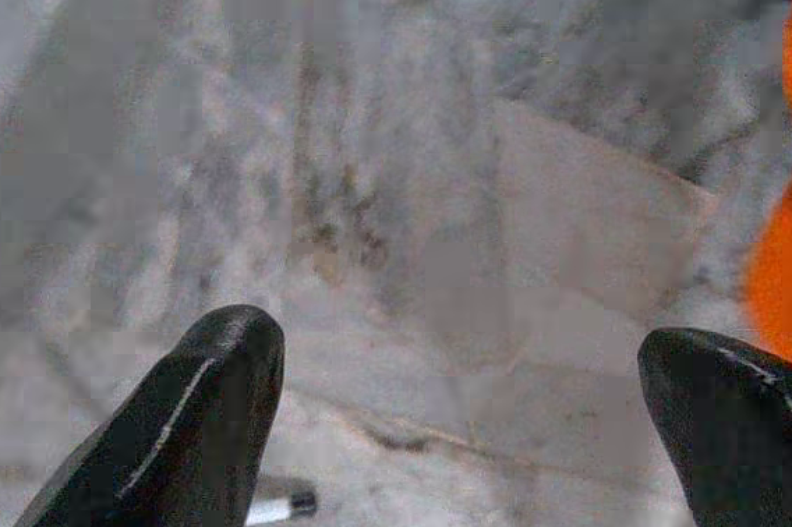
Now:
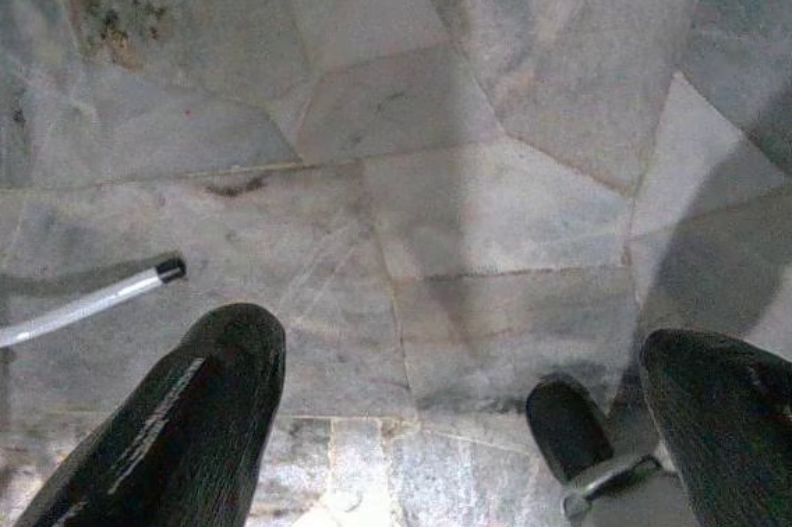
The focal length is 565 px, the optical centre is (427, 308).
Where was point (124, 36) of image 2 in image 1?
[334, 251]
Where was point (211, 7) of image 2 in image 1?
[428, 256]
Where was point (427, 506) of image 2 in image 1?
out of view
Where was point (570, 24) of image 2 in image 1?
hidden
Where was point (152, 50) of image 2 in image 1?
[355, 274]
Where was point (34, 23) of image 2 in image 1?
[255, 205]
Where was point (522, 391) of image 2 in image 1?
out of view
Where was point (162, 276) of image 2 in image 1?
[294, 510]
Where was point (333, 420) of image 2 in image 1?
out of view
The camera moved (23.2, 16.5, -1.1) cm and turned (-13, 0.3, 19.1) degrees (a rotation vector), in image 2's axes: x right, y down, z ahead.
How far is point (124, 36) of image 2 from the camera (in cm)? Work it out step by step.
Same point in image 1: (334, 251)
Lens distortion: small
Without the rotation = (334, 251) rotated by (13, -0.3, -19.1) degrees = (291, 155)
Disparity in x = 291 - 124 = 167 px
Pixels from centre = 291 - 427 = -136 px
Depth = (focal length * move right - pixels from centre * move ahead) / disparity = (565 * 23.2 - (-136) * (-1.1)) / 167 = (13108 - 149.6) / 167 = 12958.4 / 167 = 77.6 cm
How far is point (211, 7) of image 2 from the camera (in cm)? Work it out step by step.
Same point in image 1: (428, 256)
Lens distortion: small
Without the rotation = (428, 256) rotated by (13, -0.3, -19.1) degrees = (385, 127)
Disparity in x = 385 - 211 = 174 px
Pixels from centre = 385 - 427 = -42 px
Depth = (focal length * move right - pixels from centre * move ahead) / disparity = (565 * 23.2 - (-42) * (-1.1)) / 174 = (13108 - 46.2) / 174 = 13061.8 / 174 = 75.1 cm
